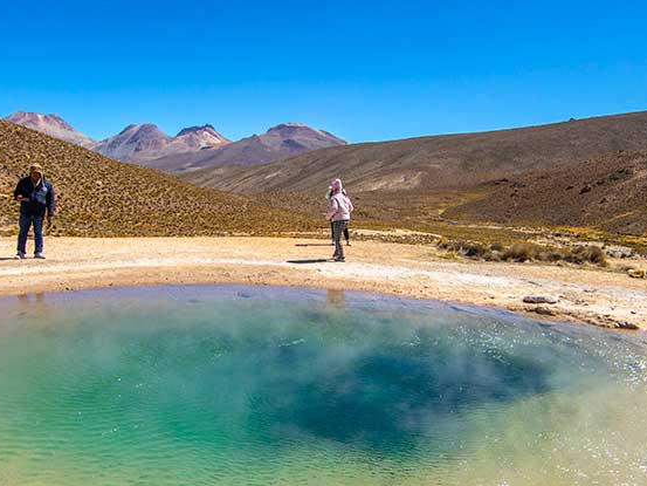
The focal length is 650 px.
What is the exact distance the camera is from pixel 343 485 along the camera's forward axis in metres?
5.32

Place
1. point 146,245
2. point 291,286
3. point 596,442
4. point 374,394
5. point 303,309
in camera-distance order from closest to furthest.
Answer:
1. point 596,442
2. point 374,394
3. point 303,309
4. point 291,286
5. point 146,245

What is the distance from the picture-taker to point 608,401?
24.8 ft

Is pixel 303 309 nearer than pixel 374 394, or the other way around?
pixel 374 394

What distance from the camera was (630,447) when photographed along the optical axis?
6.23 metres

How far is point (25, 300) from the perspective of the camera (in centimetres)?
1271

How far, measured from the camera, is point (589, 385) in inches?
319

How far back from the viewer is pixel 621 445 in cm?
628

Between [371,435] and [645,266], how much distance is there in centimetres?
1730

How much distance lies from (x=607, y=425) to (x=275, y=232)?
26.3 m

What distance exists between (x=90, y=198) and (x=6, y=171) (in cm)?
638

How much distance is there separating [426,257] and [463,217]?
4308cm

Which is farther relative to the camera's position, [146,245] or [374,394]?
[146,245]

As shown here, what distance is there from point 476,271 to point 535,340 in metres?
7.59

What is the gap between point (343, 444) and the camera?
6.20 m

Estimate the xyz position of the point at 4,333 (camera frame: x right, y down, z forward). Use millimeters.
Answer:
(-4955, 1422, 9991)

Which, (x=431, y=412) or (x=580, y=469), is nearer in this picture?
(x=580, y=469)

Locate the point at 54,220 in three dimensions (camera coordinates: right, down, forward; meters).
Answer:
(-13.34, -1.00, 32.33)

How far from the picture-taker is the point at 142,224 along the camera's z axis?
112 ft

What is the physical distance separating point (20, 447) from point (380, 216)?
176 feet

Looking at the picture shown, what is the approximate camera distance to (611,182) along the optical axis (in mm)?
59012

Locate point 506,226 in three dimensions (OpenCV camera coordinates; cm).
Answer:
(1401, -110, 5051)

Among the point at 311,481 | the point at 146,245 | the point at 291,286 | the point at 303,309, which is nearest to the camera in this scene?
the point at 311,481
